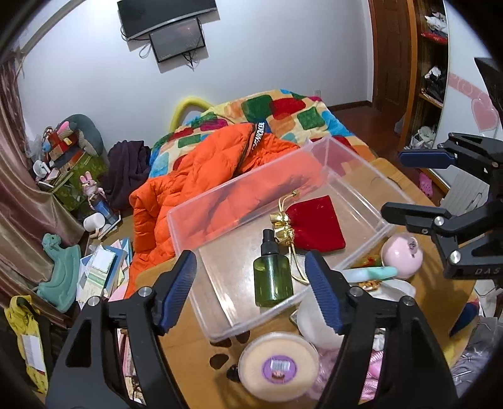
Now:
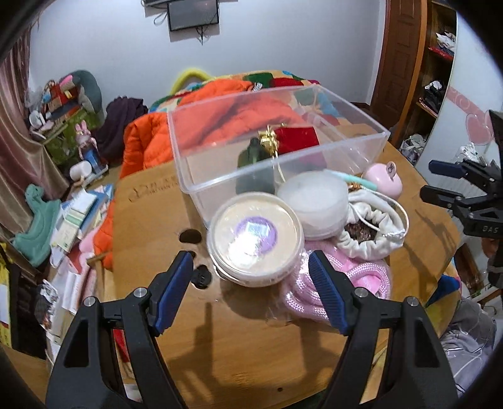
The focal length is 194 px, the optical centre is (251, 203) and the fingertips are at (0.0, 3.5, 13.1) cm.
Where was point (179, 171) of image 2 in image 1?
[196, 311]
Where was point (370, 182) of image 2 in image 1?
[390, 268]
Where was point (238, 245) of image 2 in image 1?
[265, 379]
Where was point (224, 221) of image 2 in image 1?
[251, 362]
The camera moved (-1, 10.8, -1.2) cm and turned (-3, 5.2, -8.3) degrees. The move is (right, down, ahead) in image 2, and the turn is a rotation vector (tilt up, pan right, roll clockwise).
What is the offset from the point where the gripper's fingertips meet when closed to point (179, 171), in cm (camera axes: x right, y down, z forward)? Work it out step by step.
Same point in image 1: (196, 311)
Lens distortion: too large to triangulate
Depth ~ 15.0 cm
Right of the camera ~ -6.0 cm
Down from the camera ~ -2.6 cm
From the fingertips = (right, down, depth) - fingertips = (-6.0, -2.6, 15.0) - (0.0, 3.5, 13.1) = (-6.0, -6.1, 1.9) cm
Between the fingers? no
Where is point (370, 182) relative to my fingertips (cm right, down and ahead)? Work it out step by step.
Same point in image 1: (390, 268)
Lens distortion: too large to triangulate
Depth ~ 19.2 cm
Right of the camera ~ 13.6 cm
Down from the camera ~ -2.4 cm
From the fingertips = (right, down, depth) - fingertips = (13.6, -2.4, 19.2) - (0.0, 3.5, 13.1) = (13.6, -5.9, 6.1) cm
Between the fingers? no
